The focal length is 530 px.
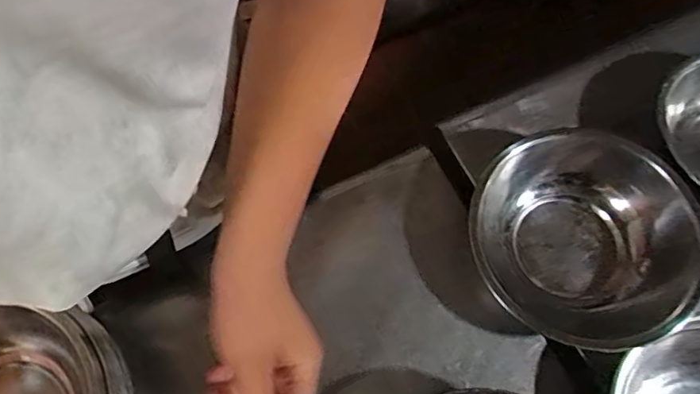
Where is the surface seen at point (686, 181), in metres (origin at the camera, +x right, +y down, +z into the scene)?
(0.303, -0.014, 0.492)

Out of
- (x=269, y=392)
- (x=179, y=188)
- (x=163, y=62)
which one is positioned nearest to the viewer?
(x=163, y=62)

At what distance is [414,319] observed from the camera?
483 millimetres

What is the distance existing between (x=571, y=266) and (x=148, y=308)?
0.397 metres

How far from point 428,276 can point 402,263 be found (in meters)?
0.027

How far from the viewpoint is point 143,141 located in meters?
0.296

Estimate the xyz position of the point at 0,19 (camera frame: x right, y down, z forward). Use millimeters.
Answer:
(-122, -62, 178)

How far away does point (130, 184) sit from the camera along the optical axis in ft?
0.992

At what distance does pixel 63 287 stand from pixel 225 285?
0.112 m

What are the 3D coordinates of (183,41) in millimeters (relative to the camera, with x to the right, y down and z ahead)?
(-78, -73, 244)

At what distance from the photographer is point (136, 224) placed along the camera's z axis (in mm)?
316

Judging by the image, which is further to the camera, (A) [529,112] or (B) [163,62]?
(A) [529,112]

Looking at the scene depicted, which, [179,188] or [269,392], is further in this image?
[269,392]

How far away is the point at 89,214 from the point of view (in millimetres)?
284

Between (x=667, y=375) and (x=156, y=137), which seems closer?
(x=156, y=137)

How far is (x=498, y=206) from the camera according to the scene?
19.48 inches

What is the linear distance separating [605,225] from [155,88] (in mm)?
434

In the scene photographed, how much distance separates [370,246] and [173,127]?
0.818 ft

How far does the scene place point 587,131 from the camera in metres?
0.514

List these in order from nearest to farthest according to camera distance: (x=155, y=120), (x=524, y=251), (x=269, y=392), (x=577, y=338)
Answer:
(x=155, y=120) → (x=269, y=392) → (x=577, y=338) → (x=524, y=251)

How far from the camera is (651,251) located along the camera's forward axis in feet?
1.541

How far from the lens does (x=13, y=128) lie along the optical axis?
220mm

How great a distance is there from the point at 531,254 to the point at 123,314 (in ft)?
1.259
